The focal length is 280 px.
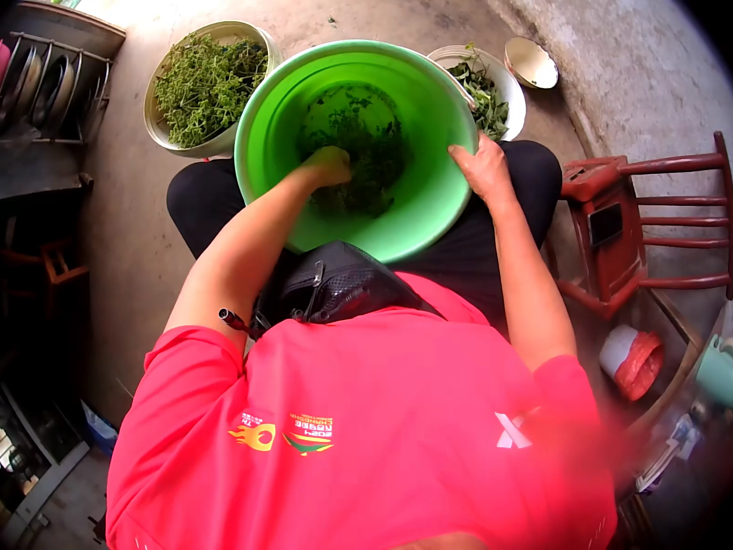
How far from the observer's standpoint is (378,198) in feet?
1.76

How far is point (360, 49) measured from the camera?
0.857 ft

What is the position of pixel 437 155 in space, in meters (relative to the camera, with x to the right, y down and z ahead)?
(0.131, -0.215, 0.465)

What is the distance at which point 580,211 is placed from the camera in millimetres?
522

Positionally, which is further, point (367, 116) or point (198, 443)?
point (367, 116)

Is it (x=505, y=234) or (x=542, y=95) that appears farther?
(x=542, y=95)

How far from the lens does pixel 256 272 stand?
285 mm

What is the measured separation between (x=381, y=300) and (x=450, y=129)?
285 millimetres

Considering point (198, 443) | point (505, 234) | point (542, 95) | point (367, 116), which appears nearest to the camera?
point (198, 443)

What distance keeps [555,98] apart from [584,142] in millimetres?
183

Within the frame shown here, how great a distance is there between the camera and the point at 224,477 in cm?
11.3

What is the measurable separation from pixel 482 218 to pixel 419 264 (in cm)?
13.5

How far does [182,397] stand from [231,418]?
0.124 feet

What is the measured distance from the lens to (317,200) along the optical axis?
1.701 feet

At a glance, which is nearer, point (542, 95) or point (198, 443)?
point (198, 443)

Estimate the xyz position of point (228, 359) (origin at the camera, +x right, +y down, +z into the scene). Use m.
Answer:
(-0.108, 0.067, 0.196)

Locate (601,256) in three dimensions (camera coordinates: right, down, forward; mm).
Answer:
(577, -48, 506)

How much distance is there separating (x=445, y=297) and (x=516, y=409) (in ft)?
0.67

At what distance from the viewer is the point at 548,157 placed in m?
0.37

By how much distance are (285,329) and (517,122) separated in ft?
2.02

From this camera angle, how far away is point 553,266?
747mm

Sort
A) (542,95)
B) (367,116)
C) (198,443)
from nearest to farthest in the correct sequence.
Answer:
(198,443) → (367,116) → (542,95)

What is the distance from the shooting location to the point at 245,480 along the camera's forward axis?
0.12 m
